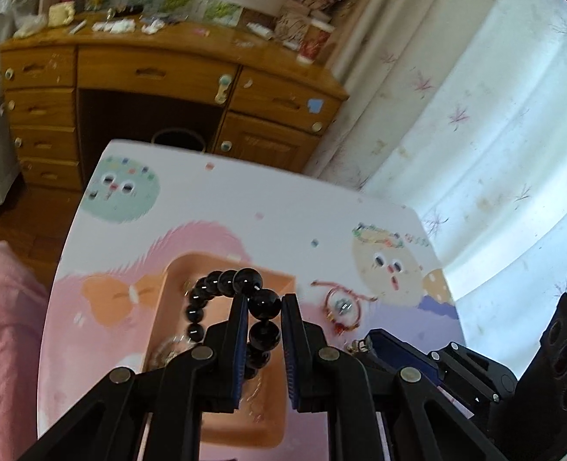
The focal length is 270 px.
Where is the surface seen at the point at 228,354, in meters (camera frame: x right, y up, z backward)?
(-0.017, -0.039, -0.077)

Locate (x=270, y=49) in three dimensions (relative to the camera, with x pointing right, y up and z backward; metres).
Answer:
(-0.033, 0.648, -0.795)

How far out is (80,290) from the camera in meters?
0.215

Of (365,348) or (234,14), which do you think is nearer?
(365,348)

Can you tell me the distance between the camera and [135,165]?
340 millimetres

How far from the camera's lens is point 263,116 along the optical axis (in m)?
0.783

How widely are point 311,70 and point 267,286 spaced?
80.7 centimetres

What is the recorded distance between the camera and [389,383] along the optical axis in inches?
2.64

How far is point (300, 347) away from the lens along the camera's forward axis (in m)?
0.083

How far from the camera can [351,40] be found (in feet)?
2.497

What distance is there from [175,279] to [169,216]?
10.4cm

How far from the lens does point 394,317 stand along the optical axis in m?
0.375

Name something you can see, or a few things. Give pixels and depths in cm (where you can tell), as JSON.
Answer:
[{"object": "bracelet", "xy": [214, 284]}, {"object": "tray", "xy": [175, 288], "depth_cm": 25.2}]

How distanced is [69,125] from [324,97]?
85.2 centimetres

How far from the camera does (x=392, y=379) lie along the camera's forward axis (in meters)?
0.069

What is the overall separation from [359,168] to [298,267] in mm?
461
